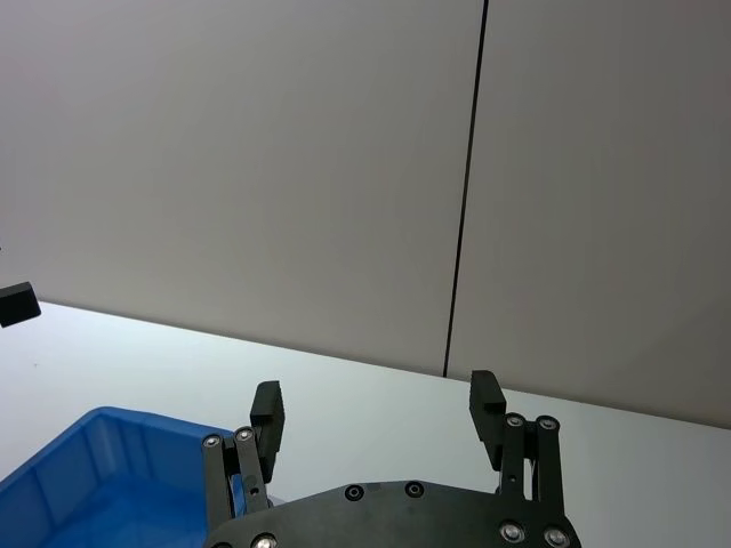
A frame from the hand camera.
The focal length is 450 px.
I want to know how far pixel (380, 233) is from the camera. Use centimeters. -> 53.8 cm.
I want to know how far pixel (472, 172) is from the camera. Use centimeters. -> 48.0 cm.
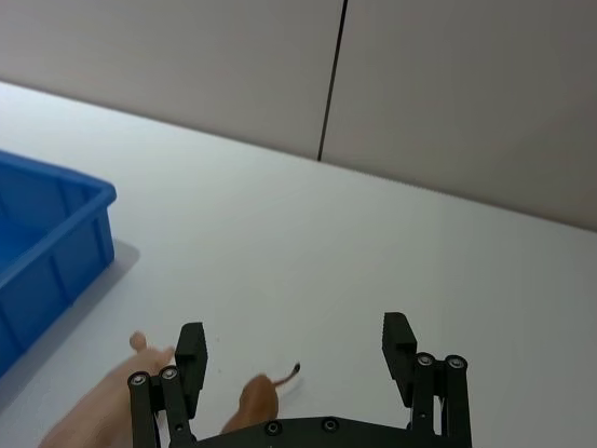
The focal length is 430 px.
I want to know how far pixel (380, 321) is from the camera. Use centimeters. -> 35.0 cm.
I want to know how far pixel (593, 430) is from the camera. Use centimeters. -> 29.8 cm.
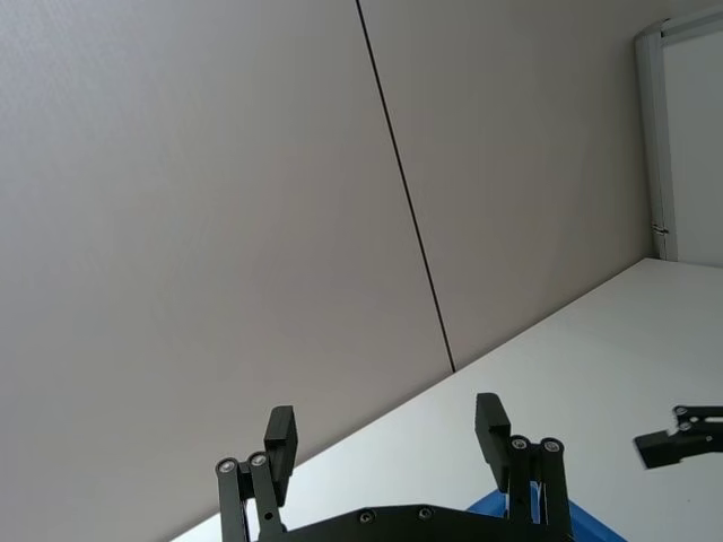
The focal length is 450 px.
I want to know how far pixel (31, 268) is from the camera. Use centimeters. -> 38.8 cm.
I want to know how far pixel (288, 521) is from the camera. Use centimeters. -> 43.6 cm.
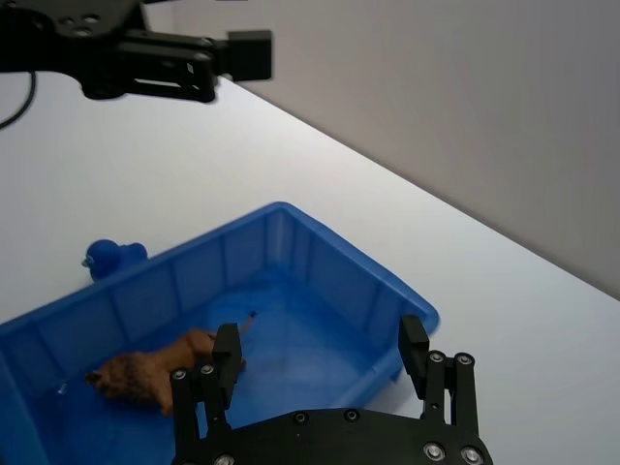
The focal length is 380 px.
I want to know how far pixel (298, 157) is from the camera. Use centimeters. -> 56.0 cm.
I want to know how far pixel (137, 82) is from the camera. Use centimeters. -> 14.9 cm.
